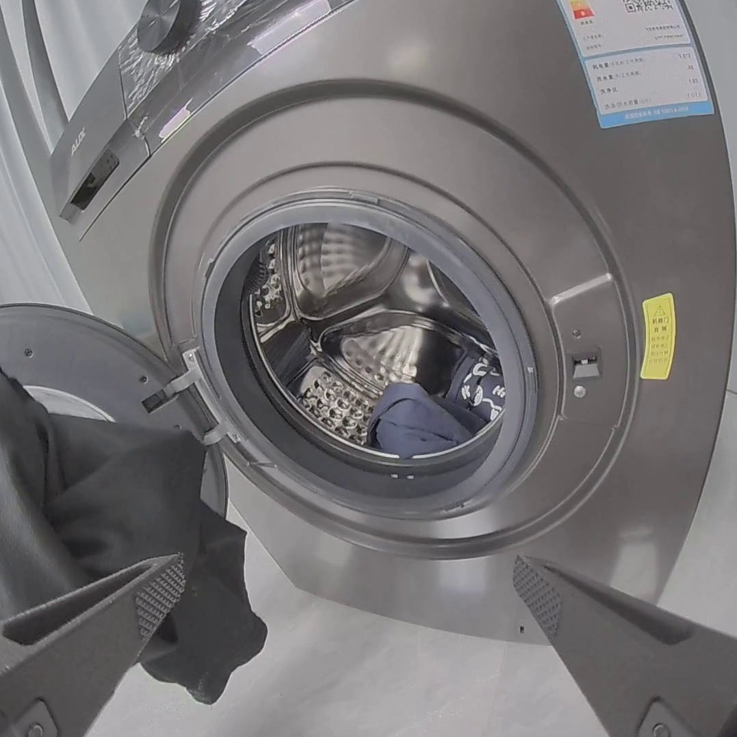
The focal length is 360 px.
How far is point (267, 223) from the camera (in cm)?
25.2
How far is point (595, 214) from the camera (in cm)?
15.6
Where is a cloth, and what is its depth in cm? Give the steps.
Location: (410, 423)
Edges: (407, 456), (437, 398)
Size in the image = sqrt((437 - 407)^2 + (456 - 398)^2) = 65 px
Actual size ≈ 8.0 cm
Depth = focal length * actual size / size in the image = 360 * 8.0 / 65 = 44.3 cm
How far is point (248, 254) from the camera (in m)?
0.294
